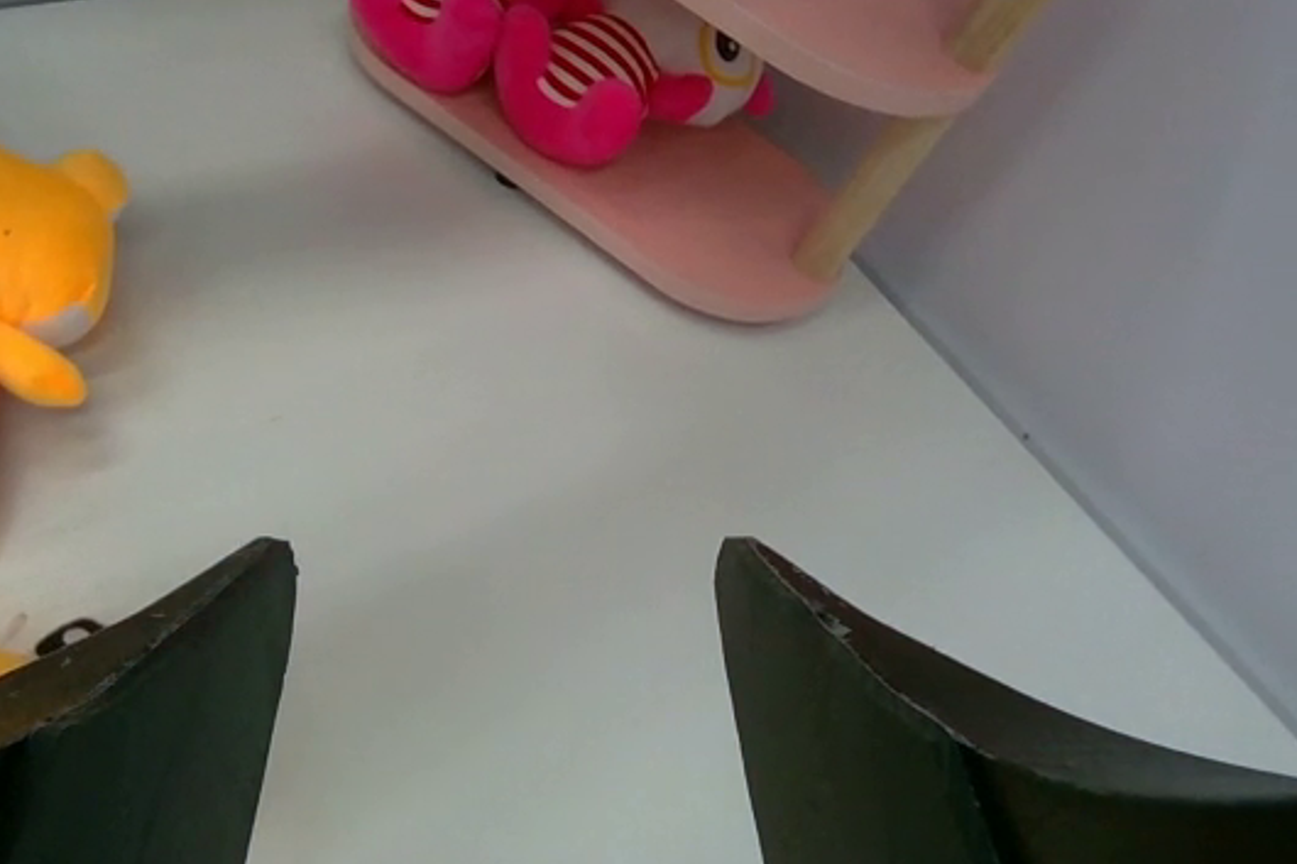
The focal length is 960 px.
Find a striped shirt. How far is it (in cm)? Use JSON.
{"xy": [595, 50], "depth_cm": 59.1}
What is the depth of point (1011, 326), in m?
0.64
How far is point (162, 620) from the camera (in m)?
0.11
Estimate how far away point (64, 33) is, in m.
0.61
